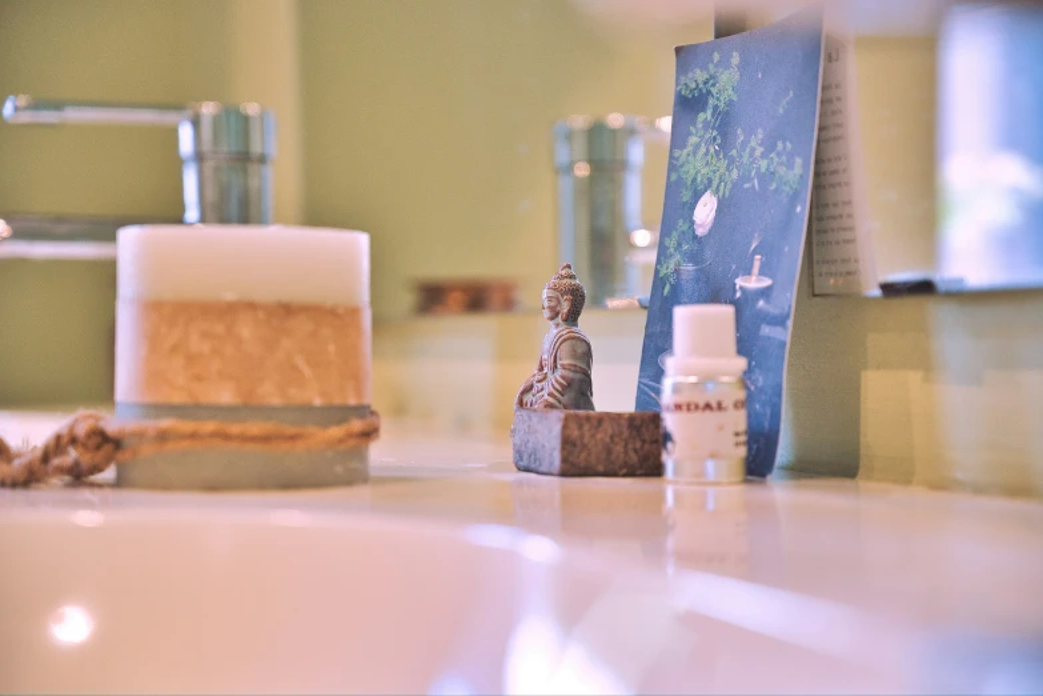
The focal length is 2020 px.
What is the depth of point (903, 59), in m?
0.64
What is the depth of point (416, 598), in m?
0.53
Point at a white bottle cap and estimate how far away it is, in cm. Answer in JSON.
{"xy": [705, 342], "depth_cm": 62.3}
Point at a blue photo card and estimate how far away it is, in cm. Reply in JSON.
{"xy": [741, 206], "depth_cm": 68.1}
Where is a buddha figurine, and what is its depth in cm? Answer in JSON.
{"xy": [561, 351], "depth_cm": 67.9}
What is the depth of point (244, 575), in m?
0.55
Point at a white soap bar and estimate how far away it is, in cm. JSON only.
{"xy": [243, 263], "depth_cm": 61.3}
